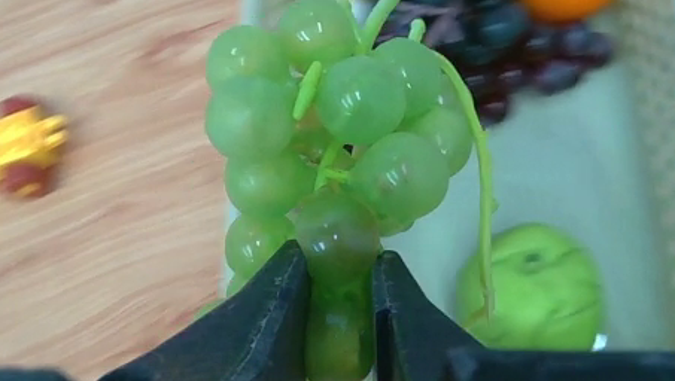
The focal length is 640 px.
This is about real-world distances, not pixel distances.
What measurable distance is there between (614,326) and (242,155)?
24.4 centimetres

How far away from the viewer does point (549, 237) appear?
10.83 inches

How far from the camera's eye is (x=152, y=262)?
0.376 meters

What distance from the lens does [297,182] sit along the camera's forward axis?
14.1 cm

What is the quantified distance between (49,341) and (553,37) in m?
0.326

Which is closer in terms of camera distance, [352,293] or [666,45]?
[352,293]

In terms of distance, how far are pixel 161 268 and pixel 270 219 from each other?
9.79 inches

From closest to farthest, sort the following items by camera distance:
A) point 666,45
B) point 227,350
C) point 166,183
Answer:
point 227,350 → point 666,45 → point 166,183

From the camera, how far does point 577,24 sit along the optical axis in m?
0.336

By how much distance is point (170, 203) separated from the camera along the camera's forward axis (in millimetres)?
387

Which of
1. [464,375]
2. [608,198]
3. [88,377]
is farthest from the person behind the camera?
[88,377]

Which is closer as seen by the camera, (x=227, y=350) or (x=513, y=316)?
(x=227, y=350)

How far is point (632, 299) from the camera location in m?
0.311

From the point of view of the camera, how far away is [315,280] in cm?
13.1

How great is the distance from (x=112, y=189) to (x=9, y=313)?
0.301 feet

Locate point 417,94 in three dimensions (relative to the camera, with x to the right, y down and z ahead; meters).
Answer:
(0.018, -0.021, 0.141)

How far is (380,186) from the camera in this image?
130 millimetres

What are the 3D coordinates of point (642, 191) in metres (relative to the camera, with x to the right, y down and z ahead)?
(0.160, 0.000, 0.326)

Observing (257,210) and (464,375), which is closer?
(464,375)

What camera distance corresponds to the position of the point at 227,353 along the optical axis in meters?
0.085

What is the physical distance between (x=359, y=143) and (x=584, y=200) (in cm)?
23.7

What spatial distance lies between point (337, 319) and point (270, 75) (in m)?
0.054

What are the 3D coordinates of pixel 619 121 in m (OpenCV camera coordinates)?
(0.156, -0.038, 0.345)
